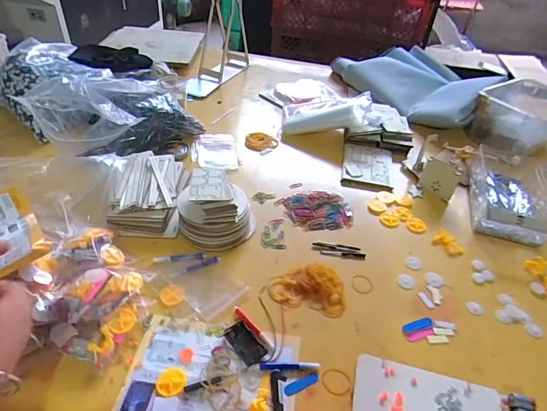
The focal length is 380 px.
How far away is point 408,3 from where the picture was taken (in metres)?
1.554

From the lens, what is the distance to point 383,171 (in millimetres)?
848

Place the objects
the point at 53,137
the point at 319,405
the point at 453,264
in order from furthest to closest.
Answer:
the point at 53,137
the point at 453,264
the point at 319,405

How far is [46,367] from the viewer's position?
1.534 ft

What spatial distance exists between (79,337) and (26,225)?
207 mm

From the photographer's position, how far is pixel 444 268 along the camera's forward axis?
647 millimetres

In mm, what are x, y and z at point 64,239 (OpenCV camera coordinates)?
(-321, 53, 583)

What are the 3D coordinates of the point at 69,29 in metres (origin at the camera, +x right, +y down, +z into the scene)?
(-1.273, -1.095, 2.361)

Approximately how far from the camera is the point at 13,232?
57.0 centimetres

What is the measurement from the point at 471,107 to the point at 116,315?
934mm

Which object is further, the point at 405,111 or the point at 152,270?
the point at 405,111

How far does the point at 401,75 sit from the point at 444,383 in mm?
990

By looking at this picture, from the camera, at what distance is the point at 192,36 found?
1400 millimetres

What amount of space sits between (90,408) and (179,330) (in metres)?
0.132

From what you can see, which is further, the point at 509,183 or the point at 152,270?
the point at 509,183

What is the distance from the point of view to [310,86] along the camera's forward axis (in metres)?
1.128

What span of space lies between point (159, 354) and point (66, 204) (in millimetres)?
319

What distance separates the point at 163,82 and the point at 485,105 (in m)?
0.847

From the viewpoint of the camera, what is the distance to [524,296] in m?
0.614

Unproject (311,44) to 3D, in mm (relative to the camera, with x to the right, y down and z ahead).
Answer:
(178, -743, 1754)

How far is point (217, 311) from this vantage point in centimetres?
54.2

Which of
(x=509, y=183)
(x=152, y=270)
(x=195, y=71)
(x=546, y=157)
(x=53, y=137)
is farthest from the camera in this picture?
(x=195, y=71)
